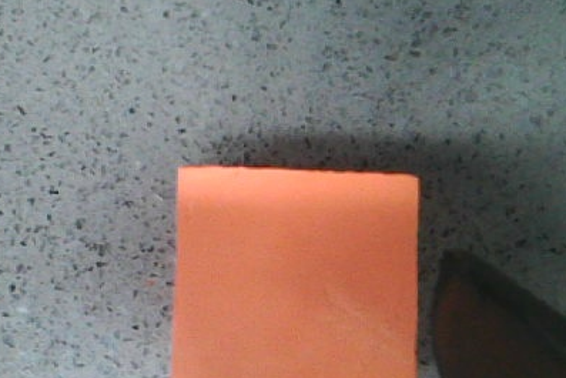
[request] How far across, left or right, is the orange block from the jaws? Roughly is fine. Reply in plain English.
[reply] 19mm right.
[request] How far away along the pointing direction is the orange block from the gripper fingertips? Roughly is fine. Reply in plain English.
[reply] 46mm from the fingertips.
